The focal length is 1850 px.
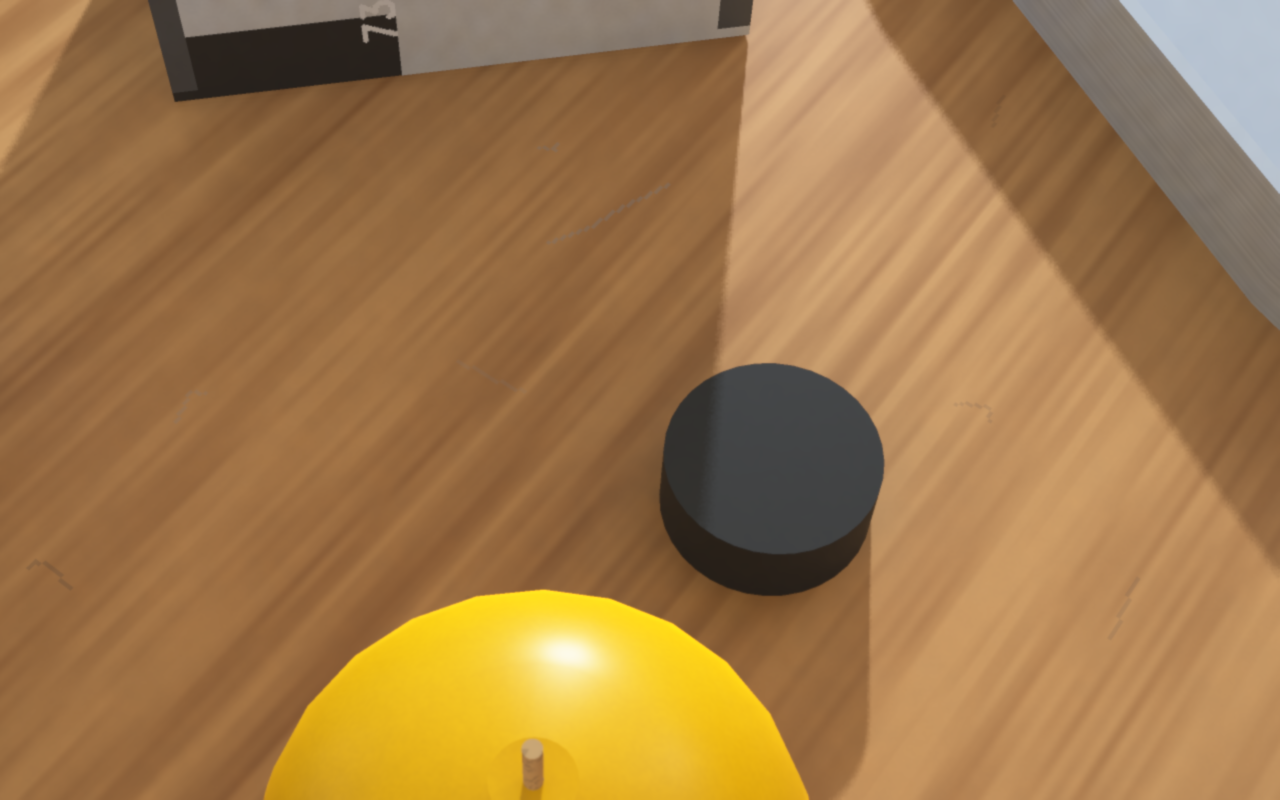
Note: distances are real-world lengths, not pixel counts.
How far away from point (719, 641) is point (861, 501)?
3.4 cm

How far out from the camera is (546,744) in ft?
0.74

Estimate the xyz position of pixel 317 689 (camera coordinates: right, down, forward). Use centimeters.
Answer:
(-5.3, 4.8, 30.5)

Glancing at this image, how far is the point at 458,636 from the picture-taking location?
24.0 cm

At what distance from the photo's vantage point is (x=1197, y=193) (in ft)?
1.17

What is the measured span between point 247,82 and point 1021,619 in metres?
0.18

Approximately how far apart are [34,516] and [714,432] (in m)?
0.12

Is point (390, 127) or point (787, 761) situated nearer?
point (787, 761)

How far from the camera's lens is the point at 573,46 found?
378mm

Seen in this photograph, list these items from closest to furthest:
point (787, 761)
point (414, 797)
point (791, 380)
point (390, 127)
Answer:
point (414, 797)
point (787, 761)
point (791, 380)
point (390, 127)

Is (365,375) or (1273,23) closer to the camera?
(365,375)

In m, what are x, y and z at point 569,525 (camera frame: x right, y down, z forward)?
(-0.012, 0.022, 0.323)

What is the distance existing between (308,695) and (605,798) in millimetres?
95

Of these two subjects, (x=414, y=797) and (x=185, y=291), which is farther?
(x=185, y=291)

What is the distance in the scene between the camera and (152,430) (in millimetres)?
330

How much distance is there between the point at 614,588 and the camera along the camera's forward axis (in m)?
0.32

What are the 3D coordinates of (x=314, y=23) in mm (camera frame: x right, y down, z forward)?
(-63, -73, 359)

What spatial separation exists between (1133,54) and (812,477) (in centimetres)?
11.5

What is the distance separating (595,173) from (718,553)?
93 millimetres

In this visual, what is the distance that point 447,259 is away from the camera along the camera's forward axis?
0.35m

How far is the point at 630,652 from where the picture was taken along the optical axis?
9.42 inches

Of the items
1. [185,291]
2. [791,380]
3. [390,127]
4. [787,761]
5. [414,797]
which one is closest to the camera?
[414,797]

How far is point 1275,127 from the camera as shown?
37.4 cm
